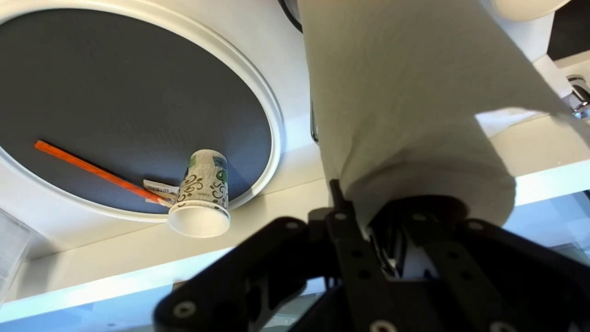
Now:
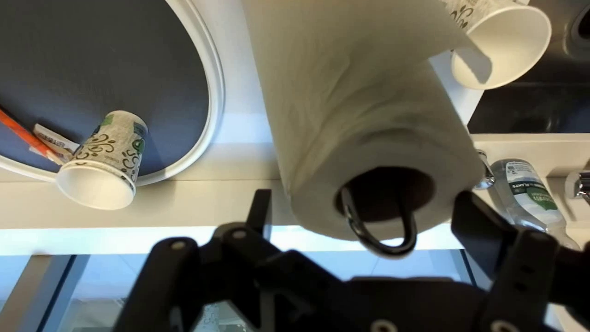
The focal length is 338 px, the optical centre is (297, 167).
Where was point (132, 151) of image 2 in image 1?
[218, 182]
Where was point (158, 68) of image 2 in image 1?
[217, 105]
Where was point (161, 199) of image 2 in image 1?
[256, 214]
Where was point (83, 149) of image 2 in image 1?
[180, 191]
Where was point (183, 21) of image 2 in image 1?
[222, 59]
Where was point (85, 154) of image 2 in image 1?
[182, 196]
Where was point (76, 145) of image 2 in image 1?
[177, 188]
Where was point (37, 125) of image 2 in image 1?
[144, 181]
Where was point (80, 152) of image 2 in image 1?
[179, 195]
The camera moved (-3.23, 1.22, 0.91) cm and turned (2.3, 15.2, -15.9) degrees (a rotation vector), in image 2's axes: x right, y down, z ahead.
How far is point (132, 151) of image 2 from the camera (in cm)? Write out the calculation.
In image 1: (218, 182)
Lens distortion: small
Without the rotation = (218, 182) rotated by (-2.3, -15.2, 15.9) degrees = (112, 160)
Disparity in x = 112 − 132 = -20 px
Pixels from centre = 112 − 297 = -185 px
Depth = (focal length × move right − pixels from centre × move ahead) / disparity = (338 × (-3.23) − (-185) × 0.91) / (-20) = (-1091.74 − (-168.35)) / (-20) = -923.39 / (-20) = 46.2 cm
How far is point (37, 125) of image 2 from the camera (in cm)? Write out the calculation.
In image 1: (144, 181)
Lens distortion: small
Without the rotation = (144, 181) rotated by (-2.3, -15.2, 15.9) degrees = (20, 134)
Disparity in x = 20 − 37 = -17 px
Pixels from centre = 20 − 297 = -277 px
Depth = (focal length × move right − pixels from centre × move ahead) / disparity = (338 × (-3.23) − (-277) × 0.91) / (-17) = (-1091.74 − (-252.07)) / (-17) = -839.67 / (-17) = 49.4 cm
